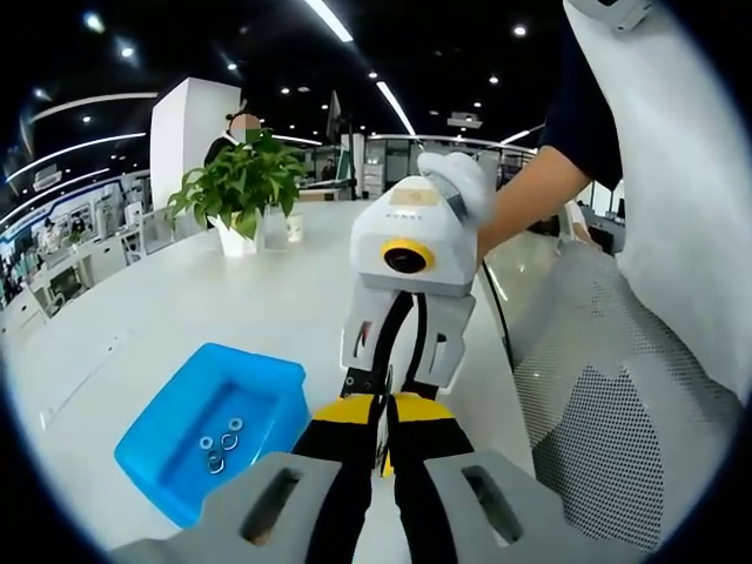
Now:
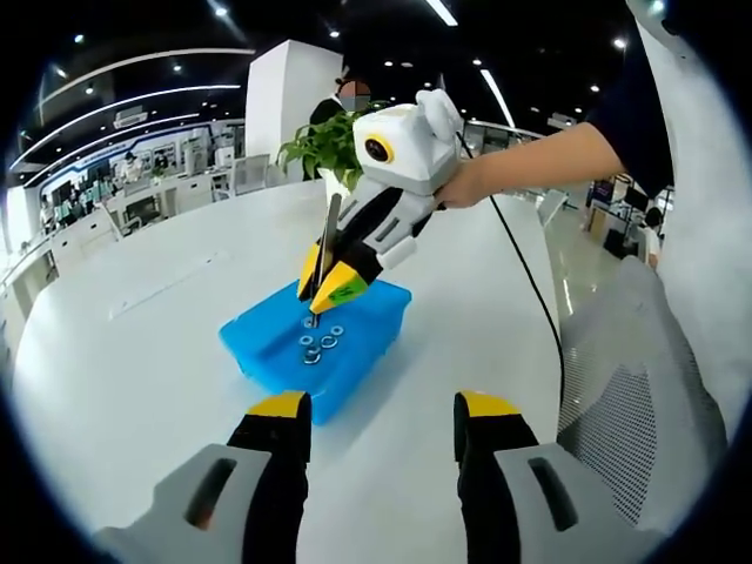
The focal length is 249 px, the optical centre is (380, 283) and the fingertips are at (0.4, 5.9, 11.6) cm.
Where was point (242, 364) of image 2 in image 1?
[144, 489]
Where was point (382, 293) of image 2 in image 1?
[271, 372]
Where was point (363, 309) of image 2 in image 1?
[257, 392]
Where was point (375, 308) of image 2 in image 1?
[270, 390]
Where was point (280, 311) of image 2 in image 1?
[176, 409]
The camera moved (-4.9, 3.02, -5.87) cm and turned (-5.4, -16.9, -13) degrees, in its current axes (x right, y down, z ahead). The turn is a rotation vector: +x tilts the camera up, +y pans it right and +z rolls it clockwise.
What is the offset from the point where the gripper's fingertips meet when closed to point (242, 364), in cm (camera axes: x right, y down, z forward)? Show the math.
Match in image 1: (144, 489)
Lens distortion: too large to triangulate
Depth ≈ 17.9 cm
Right of the camera ≈ -11.7 cm
Down from the camera ≈ 6.9 cm
Offset = (right, down, depth) - fingertips = (-11.7, 6.9, 17.9) - (0.4, 5.9, 11.6) = (-12.1, 1.0, 6.3) cm
Between the fingers? no
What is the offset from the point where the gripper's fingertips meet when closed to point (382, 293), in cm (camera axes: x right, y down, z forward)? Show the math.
Match in image 1: (271, 372)
Lens distortion: too large to triangulate
Depth ≈ 28.0 cm
Right of the camera = (x - centre x) · depth / focal length = (382 - 380) · 28.0 / 249 = 0.2 cm
Down from the camera = (y - centre y) · depth / focal length = (293 - 283) · 28.0 / 249 = 1.1 cm
Offset = (right, down, depth) - fingertips = (0.2, 1.1, 28.0) - (0.4, 5.9, 11.6) = (-0.2, -4.8, 16.4) cm
Between the fingers? no
